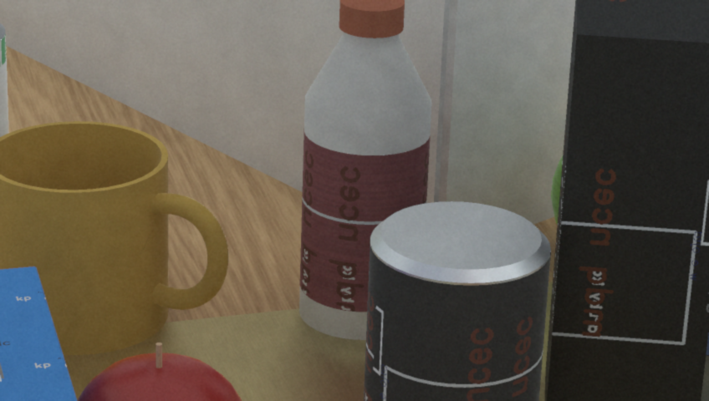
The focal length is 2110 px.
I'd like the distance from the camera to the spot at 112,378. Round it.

Roughly 83 cm.

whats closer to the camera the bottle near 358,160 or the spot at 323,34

The bottle near 358,160.

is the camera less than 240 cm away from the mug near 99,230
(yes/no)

Yes.

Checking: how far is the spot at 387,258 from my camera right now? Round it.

Roughly 85 cm.

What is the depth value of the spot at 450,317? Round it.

Roughly 84 cm.

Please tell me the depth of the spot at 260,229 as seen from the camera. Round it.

Roughly 113 cm.

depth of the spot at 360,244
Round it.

Roughly 99 cm.

